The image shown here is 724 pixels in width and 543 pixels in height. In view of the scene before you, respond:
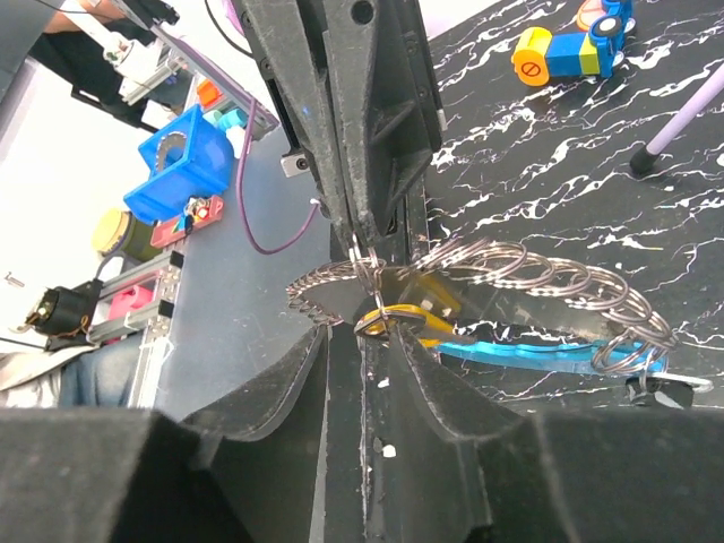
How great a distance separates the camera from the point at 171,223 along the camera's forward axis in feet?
3.133

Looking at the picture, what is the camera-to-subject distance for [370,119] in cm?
16.0

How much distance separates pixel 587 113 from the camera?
511 mm

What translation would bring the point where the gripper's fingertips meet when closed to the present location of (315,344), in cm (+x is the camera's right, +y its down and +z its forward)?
(-1.1, -0.1, -2.8)

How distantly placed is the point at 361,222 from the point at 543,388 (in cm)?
35.4

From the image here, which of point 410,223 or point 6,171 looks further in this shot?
point 6,171

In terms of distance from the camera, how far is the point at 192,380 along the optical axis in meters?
0.731

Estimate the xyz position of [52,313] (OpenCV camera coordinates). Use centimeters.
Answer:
(-66.3, 8.1, 93.9)

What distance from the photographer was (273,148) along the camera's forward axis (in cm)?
87.3

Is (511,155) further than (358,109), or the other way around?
(511,155)

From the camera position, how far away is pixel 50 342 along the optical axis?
3.268ft

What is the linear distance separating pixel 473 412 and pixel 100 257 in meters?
2.633

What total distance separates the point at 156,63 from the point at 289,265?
1002 mm

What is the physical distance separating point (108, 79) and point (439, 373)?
1782 mm

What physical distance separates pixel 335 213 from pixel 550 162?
1.474ft

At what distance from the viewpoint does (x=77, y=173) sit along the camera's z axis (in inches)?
89.56

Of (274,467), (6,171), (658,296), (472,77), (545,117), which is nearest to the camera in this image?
(274,467)

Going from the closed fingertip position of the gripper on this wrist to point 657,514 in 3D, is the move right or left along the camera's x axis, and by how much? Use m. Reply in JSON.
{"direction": "right", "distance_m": 0.021}

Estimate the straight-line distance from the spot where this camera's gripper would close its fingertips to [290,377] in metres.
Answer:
0.055

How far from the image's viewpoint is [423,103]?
0.615ft

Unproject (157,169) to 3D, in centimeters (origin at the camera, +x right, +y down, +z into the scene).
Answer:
(-45.5, -23.8, 98.0)

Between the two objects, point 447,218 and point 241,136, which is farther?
point 241,136

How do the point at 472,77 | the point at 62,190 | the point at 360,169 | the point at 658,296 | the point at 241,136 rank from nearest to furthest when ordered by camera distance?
1. the point at 360,169
2. the point at 658,296
3. the point at 472,77
4. the point at 241,136
5. the point at 62,190

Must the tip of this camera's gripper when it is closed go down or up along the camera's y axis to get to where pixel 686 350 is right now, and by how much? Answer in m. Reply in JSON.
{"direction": "down", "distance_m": 0.043}

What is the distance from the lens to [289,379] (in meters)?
0.095

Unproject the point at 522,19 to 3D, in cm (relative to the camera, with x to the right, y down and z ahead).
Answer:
(22.8, -36.6, 62.6)
